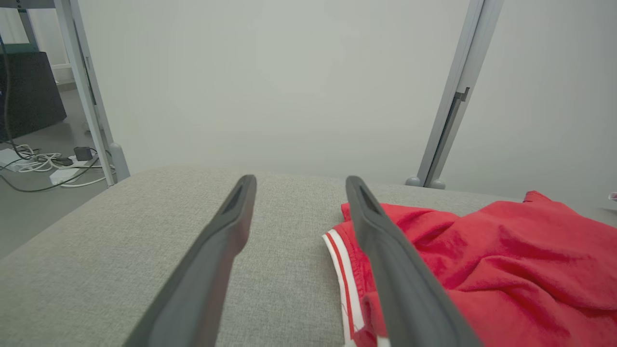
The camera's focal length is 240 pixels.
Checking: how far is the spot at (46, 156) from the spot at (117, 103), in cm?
84.6
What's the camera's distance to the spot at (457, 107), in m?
0.609
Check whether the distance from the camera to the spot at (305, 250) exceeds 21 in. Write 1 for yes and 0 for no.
0
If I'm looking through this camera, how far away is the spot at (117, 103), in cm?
72.8
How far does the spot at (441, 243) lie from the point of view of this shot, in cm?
22.2
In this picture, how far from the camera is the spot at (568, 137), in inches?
23.4
